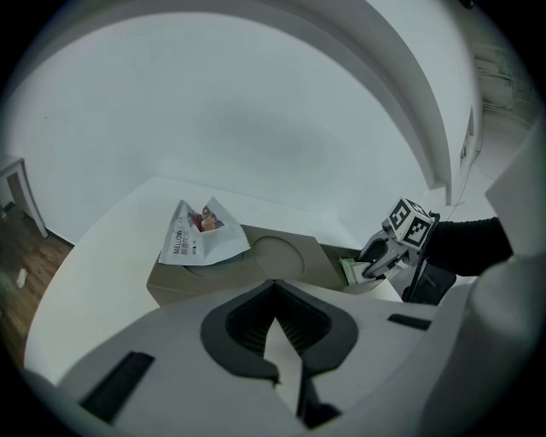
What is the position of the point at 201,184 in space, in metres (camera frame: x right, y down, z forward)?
(-0.242, -0.115, 0.398)

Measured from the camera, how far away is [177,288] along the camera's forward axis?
0.093m

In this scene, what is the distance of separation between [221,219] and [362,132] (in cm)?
59.6

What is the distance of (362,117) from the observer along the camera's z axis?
36.1cm

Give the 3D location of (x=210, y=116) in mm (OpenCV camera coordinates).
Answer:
(-181, -295, 292)

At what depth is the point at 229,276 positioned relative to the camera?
0.127 m

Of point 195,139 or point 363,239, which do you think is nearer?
point 195,139

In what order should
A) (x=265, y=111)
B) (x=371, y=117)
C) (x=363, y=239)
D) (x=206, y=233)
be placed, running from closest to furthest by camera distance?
(x=206, y=233), (x=265, y=111), (x=371, y=117), (x=363, y=239)

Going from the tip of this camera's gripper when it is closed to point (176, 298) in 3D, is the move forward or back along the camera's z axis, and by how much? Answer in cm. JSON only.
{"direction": "back", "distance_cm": 2.0}

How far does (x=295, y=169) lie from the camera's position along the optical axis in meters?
0.442

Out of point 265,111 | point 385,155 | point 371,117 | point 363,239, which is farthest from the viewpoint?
point 363,239

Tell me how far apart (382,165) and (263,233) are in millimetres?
697

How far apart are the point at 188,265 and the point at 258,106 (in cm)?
42.4

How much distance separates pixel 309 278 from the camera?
164 millimetres

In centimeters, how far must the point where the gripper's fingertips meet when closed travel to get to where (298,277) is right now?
6.1

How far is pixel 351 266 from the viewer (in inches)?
11.31

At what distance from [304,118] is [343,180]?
0.306m

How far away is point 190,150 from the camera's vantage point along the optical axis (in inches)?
13.06

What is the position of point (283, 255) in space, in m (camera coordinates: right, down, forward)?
(0.016, 0.055, 0.185)

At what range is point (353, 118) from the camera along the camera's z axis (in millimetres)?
361

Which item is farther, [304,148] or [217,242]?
[304,148]

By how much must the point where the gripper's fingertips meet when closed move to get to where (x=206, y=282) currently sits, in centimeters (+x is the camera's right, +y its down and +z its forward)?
(-7.3, 1.0, 0.0)

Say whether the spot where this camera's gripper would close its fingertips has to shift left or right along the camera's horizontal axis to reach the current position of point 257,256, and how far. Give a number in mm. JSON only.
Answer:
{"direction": "left", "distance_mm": 29}

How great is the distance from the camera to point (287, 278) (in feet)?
0.500

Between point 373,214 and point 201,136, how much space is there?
949mm
